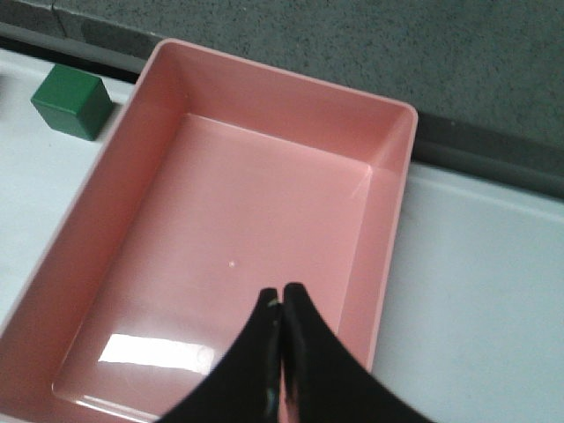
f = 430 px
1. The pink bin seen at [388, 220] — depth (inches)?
14.0 inches
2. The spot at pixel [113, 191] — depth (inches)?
14.5 inches
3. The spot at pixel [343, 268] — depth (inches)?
16.7 inches
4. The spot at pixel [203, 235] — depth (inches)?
16.6 inches
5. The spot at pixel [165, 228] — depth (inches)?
16.6 inches
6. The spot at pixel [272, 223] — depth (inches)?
17.1 inches
